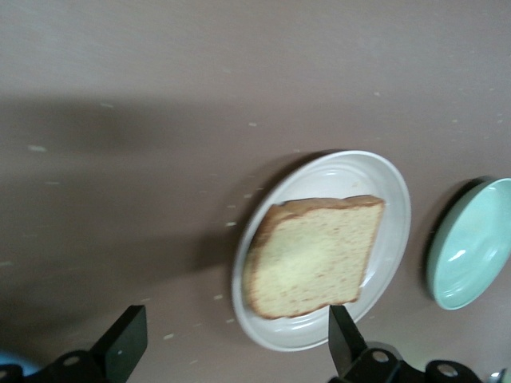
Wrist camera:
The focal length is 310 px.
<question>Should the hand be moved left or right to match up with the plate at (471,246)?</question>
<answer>Right.</answer>
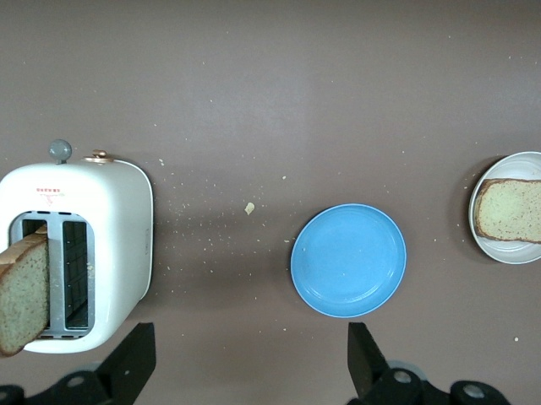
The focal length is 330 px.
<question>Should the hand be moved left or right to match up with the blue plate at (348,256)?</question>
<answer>Right.</answer>
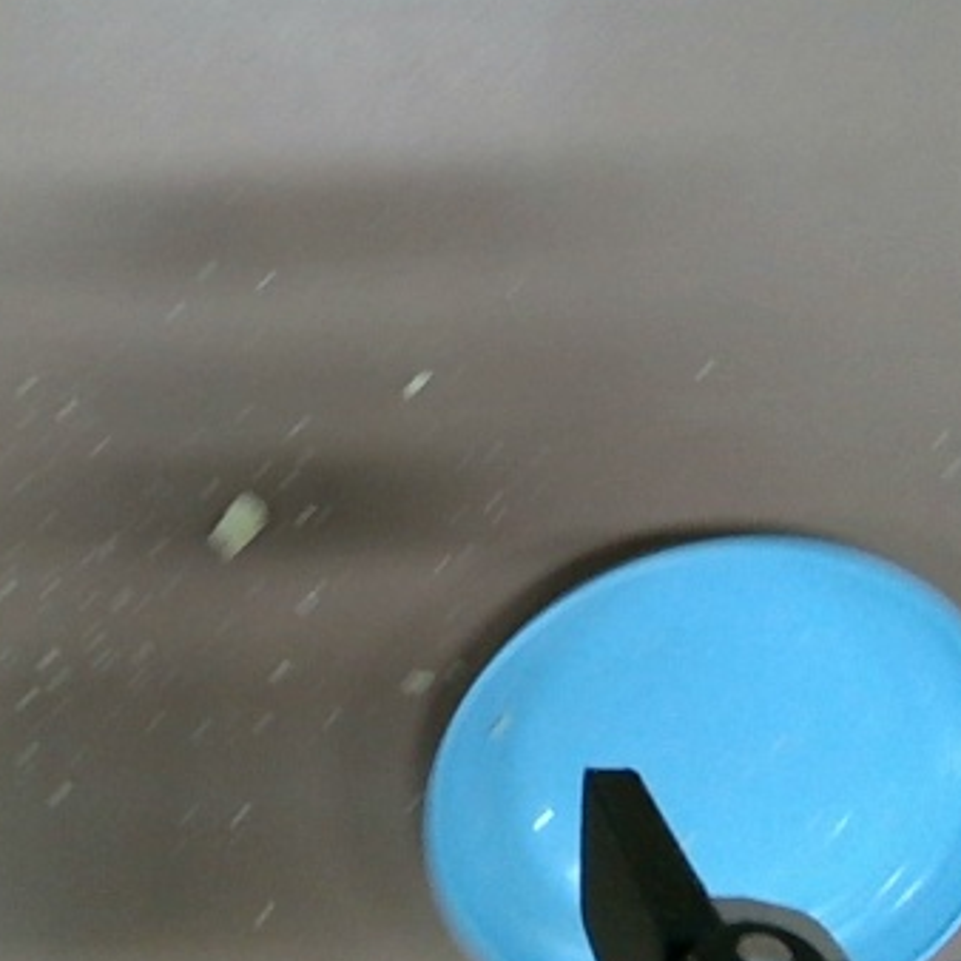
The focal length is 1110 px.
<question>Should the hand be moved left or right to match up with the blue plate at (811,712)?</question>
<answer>Right.</answer>
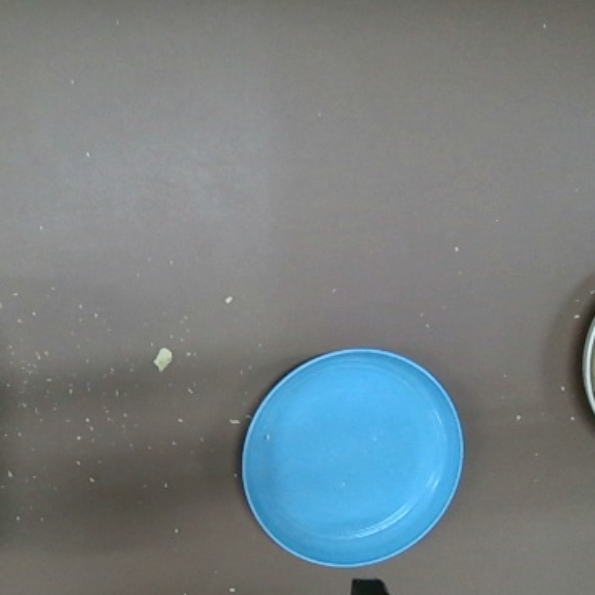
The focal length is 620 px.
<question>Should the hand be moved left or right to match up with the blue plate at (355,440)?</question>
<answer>Right.</answer>
